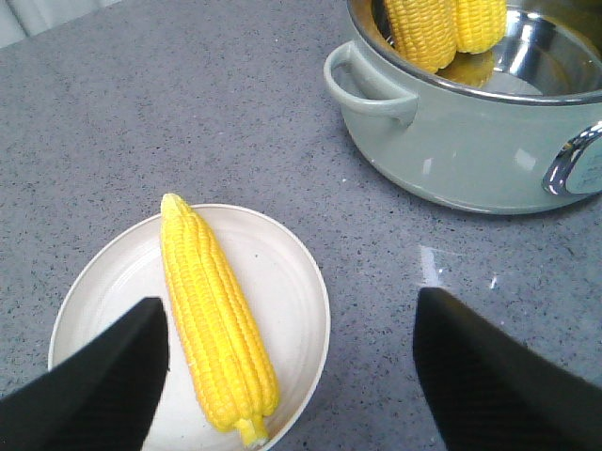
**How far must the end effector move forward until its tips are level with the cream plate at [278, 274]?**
The remaining forward travel before the fingers are even with the cream plate at [278, 274] is 0.213 m.

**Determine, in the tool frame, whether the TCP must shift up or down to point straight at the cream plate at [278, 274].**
In the gripper's own frame, pointing straight at the cream plate at [278, 274] requires the gripper to move down.

